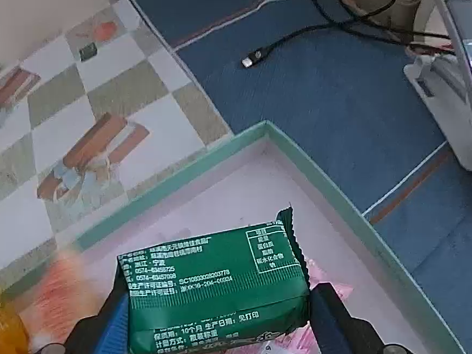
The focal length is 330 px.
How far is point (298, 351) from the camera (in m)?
0.136
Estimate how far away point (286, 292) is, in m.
0.112
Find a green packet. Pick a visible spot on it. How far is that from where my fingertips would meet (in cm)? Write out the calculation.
Where the fingertips would meet: at (222, 290), depth ≈ 12.9 cm
Green packet: at (236, 287), depth ≈ 11.2 cm
Forward = object depth − fingertip depth = 11.2 − 12.9 = -1.7 cm
Right of the fingertips ≈ 0.5 cm
Down from the fingertips ≈ -0.6 cm
Straight-line distance = √(forward² + right² + down²) = √((-1.7)² + 0.5² + (-0.6)²) = 1.9 cm
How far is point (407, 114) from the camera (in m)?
0.221
